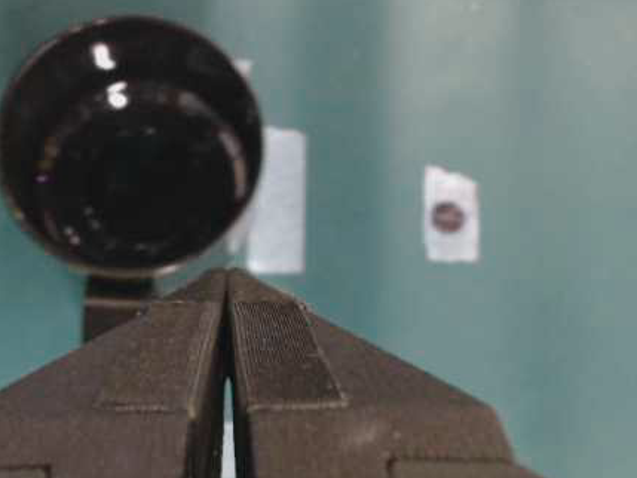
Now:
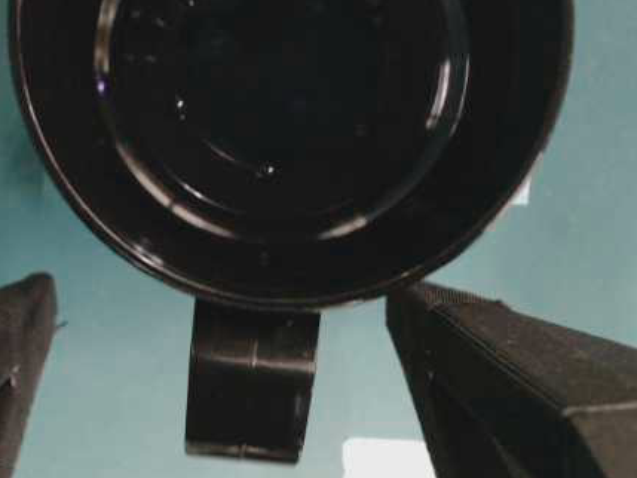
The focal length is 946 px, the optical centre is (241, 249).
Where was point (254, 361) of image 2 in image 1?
[114, 302]
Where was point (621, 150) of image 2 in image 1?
[354, 238]
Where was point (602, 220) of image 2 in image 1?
[346, 280]
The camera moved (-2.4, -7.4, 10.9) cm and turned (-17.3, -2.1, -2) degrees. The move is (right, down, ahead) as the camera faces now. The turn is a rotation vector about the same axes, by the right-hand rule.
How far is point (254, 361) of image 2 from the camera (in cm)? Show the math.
In image 1: (114, 302)
Lens distortion: small
Without the rotation = (114, 302) rotated by (17.3, 2.1, 2) degrees = (149, 8)
Disparity in y = 8 − 361 = -353 px
Pixels from centre = 8 − 249 = -241 px
Depth = (focal length × move down − pixels from centre × move ahead) / disparity = (946 × (-7.4) − (-241) × 10.9) / (-353) = (-7000.4 − (-2626.9)) / (-353) = -4373.5 / (-353) = 12.4 cm
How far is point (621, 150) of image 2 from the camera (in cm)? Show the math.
In image 1: (354, 238)
Lens distortion: small
Without the rotation = (354, 238) rotated by (17.3, 2.1, 2) degrees = (402, -54)
Disparity in x = 402 − 621 = -219 px
Pixels from centre = 402 − 241 = 161 px
Depth = (focal length × move right − pixels from centre × move ahead) / disparity = (946 × (-2.4) − 161 × 10.9) / (-219) = (-2270.4 − 1754.9) / (-219) = -4025.3 / (-219) = 18.4 cm
